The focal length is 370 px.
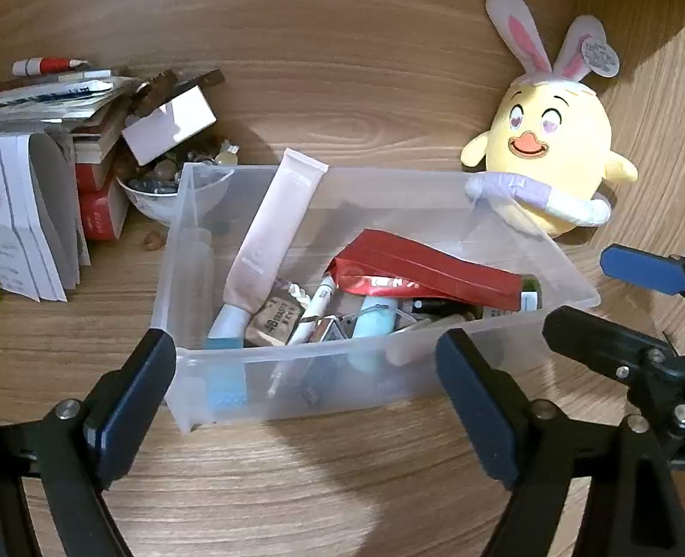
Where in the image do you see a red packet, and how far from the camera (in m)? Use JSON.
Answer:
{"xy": [420, 270], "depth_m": 0.239}

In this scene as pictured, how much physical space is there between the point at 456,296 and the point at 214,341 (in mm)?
144

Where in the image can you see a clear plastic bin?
[540,261]

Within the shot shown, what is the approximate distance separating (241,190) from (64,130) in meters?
0.13

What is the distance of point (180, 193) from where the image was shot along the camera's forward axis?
0.20m

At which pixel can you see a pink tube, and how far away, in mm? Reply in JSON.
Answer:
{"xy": [274, 231], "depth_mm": 232}

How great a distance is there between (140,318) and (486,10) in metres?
0.45

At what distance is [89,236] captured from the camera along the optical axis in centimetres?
24.6

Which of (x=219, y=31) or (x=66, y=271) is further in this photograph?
(x=219, y=31)

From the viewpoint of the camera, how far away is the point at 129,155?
251mm

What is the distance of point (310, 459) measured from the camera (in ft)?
0.60

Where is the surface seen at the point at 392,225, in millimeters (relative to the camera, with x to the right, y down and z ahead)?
(43, -45, 316)

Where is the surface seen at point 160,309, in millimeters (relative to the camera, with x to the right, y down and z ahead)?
(-77, 15, 142)

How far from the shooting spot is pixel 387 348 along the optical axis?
0.16 m

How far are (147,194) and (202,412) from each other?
0.17 m

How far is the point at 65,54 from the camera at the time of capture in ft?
0.71

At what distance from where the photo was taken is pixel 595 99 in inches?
11.36

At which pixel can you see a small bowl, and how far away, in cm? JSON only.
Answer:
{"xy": [163, 200], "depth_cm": 25.2}

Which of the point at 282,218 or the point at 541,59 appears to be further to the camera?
the point at 541,59

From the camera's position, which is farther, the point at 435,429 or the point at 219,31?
the point at 219,31

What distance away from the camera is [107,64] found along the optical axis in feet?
0.79
